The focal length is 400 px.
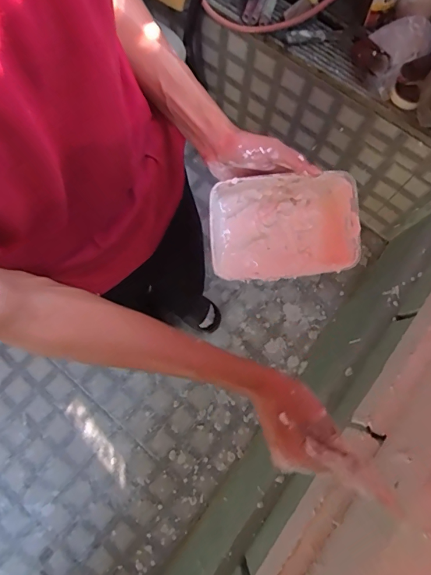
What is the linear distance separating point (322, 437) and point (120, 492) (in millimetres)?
1140

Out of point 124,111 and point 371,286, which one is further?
point 371,286

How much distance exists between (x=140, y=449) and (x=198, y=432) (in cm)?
20.7

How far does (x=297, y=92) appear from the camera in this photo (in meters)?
1.18

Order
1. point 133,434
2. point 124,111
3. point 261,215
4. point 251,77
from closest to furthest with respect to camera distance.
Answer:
point 124,111 < point 261,215 < point 251,77 < point 133,434

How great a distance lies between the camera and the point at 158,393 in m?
1.41

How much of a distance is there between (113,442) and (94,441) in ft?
0.20

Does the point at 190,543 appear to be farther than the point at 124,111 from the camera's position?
Yes

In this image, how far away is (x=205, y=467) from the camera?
1338mm

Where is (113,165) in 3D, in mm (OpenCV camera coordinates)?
(-98, -118, 387)

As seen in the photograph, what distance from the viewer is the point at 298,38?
1.07 m

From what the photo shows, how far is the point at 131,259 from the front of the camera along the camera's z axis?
546 mm

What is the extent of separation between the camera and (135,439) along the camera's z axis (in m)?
1.37

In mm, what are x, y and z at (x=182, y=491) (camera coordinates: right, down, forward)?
(-109, 677, 1328)

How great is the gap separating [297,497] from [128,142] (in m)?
0.77

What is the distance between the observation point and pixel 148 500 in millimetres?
1321

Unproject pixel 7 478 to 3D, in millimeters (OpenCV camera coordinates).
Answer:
(-690, 634, 1328)

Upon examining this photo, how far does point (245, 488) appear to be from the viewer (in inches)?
50.48

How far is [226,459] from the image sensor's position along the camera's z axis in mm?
1344

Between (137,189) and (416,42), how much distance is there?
914mm

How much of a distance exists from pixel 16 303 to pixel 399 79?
1.07 meters

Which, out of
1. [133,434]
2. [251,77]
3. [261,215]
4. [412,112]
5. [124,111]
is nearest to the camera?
[124,111]

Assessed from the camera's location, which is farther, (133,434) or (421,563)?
(133,434)
